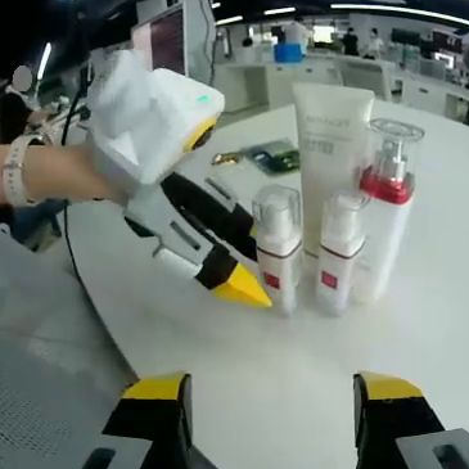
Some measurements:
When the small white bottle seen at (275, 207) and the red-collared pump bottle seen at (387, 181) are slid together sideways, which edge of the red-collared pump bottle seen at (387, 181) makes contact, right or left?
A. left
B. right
A

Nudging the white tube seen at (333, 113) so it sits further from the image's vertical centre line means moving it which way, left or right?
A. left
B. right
B

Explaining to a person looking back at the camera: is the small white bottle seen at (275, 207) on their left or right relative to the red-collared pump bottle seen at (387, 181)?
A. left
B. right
B

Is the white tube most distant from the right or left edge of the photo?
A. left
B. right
A

